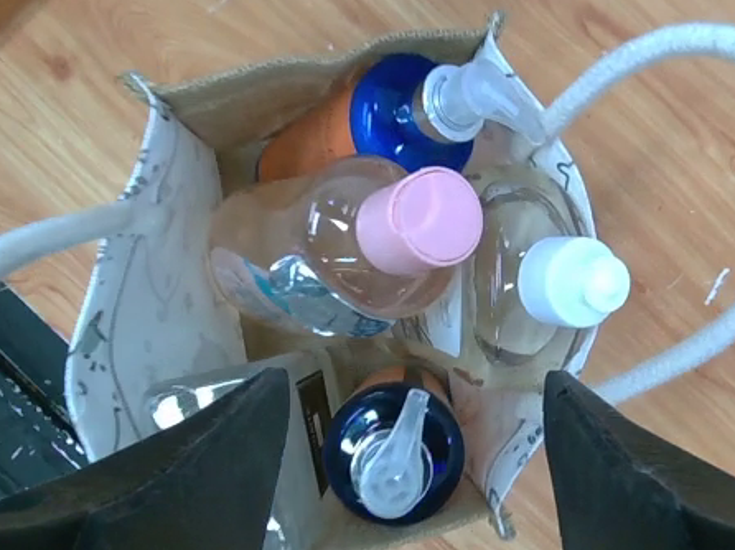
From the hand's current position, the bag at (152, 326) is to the left.
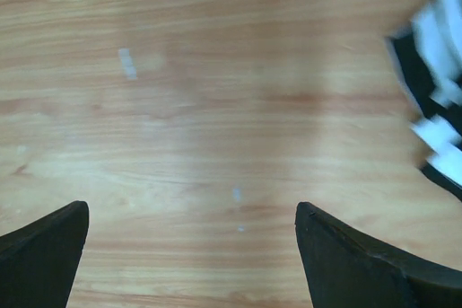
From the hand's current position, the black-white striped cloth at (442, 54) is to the right.
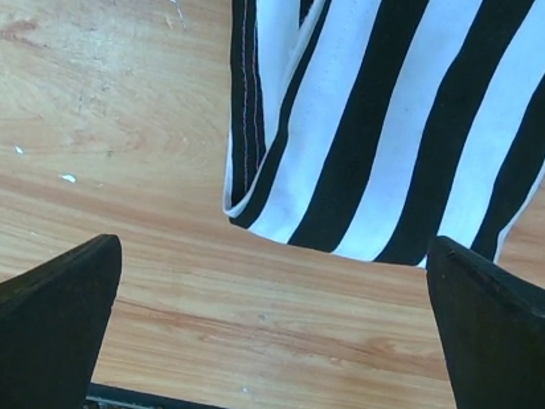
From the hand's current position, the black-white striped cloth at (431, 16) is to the right.
